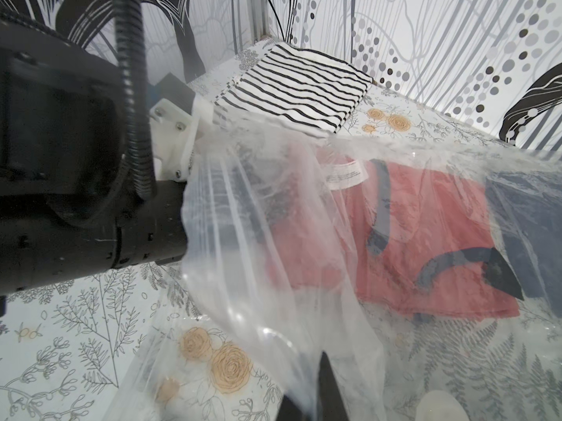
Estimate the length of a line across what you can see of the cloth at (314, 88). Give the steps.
Physical size ≈ 20.7 cm
Edges: (244, 73), (361, 99)
Apparent size = √((361 − 244)² + (99 − 73)²) = 120 px
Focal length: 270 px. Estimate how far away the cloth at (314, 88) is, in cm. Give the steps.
Distance from the camera = focal length × physical size ÷ apparent size = 270 × 20.7 ÷ 120 = 46.6 cm
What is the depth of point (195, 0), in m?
0.46
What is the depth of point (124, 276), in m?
0.28
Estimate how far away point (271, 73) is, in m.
0.47
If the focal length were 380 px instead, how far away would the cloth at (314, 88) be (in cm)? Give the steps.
Distance from the camera = focal length × physical size ÷ apparent size = 380 × 20.7 ÷ 120 = 65.5 cm
